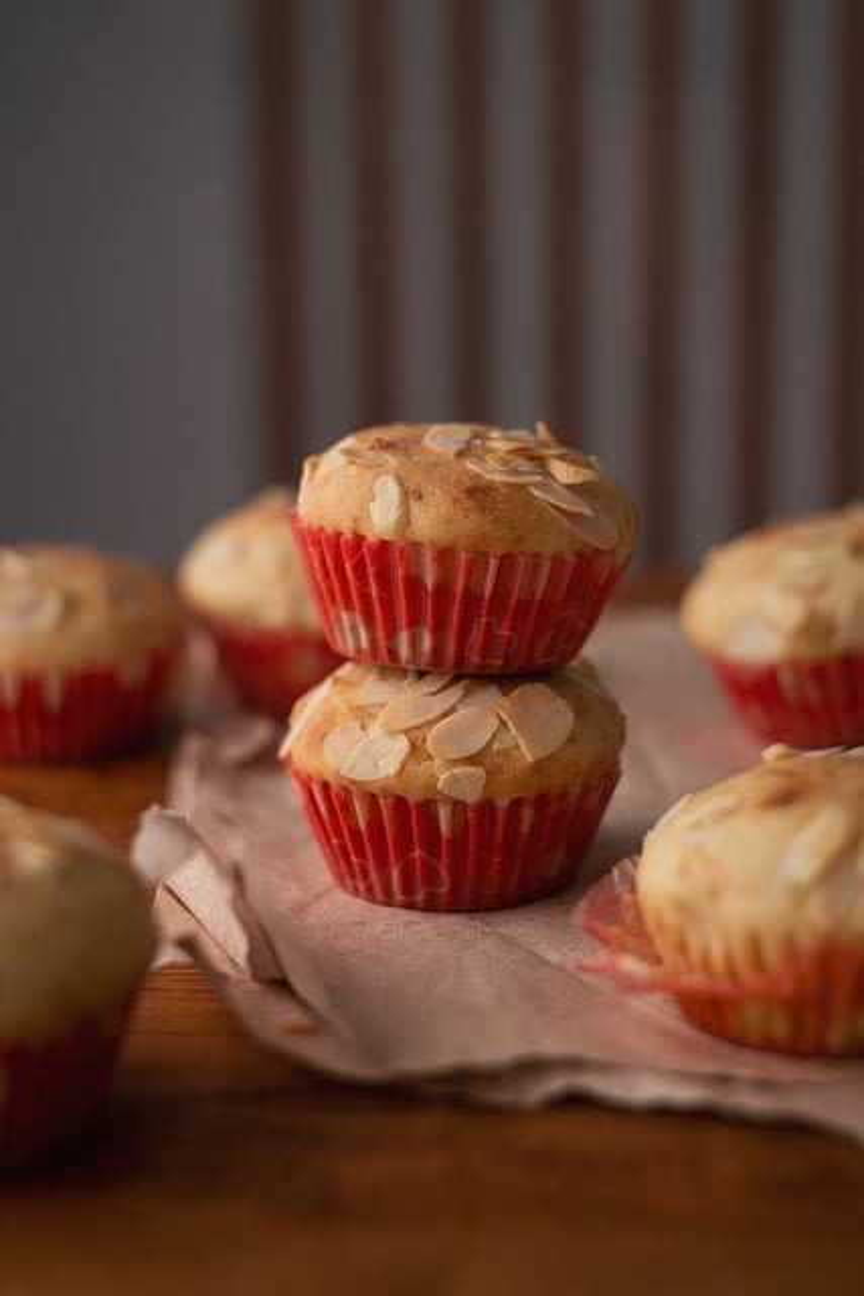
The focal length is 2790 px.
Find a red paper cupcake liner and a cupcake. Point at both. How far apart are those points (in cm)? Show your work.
Red paper cupcake liner: pixel (454, 604), depth ≈ 58.1 cm
Cupcake: pixel (456, 782), depth ≈ 58.3 cm
Difference in the image plane ≈ 3.7 cm
Depth difference = 58.3 - 58.1 = 0.2 cm
Straight-line distance = √(difference in the image plane² + depth difference²) = √(3.7² + 0.2²) = 3.7 cm
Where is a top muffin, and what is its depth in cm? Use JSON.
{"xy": [460, 545], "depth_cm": 57.5}
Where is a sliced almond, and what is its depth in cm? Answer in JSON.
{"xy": [419, 707], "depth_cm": 58.7}
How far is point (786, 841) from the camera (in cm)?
51.0
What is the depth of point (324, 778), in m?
0.596
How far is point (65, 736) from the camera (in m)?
0.734
